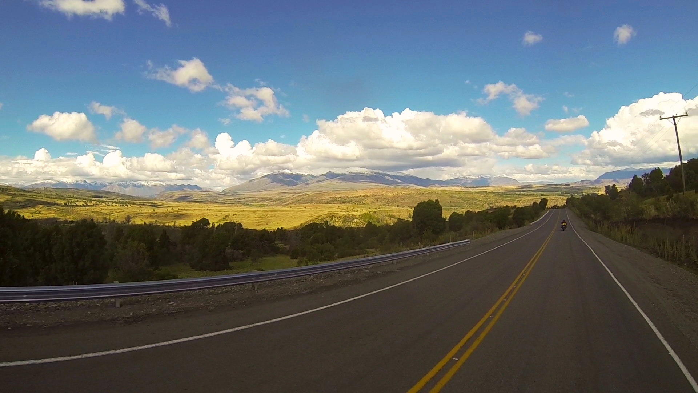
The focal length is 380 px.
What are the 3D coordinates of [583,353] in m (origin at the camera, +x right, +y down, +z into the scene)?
(4.03, 2.68, 6.59)

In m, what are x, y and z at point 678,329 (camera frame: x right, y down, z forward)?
(7.10, 2.87, 8.26)

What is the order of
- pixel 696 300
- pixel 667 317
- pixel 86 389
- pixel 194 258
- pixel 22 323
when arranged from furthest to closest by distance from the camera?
1. pixel 194 258
2. pixel 696 300
3. pixel 667 317
4. pixel 22 323
5. pixel 86 389

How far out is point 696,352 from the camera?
6.85 m

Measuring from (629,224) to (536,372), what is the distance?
168 ft

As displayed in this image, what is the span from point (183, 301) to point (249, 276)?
89.5 inches

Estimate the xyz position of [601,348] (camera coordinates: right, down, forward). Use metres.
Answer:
(4.54, 2.72, 6.89)

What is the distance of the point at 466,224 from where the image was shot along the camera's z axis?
176ft

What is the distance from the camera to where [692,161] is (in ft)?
189

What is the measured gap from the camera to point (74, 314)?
822 cm

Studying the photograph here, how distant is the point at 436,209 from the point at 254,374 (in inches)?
1771

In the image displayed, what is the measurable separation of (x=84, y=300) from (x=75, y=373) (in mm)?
5032

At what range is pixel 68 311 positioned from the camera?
846 centimetres

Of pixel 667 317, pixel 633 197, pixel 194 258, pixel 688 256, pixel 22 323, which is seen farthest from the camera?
pixel 633 197

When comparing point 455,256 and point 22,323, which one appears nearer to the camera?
point 22,323

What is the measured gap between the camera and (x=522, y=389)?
16.8 feet

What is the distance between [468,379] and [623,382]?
221 cm

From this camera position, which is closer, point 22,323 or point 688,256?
point 22,323

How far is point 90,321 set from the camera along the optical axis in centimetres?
777

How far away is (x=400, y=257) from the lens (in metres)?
20.8

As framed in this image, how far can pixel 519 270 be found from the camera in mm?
16938

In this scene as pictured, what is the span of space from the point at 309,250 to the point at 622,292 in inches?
1033

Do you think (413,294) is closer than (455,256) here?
Yes
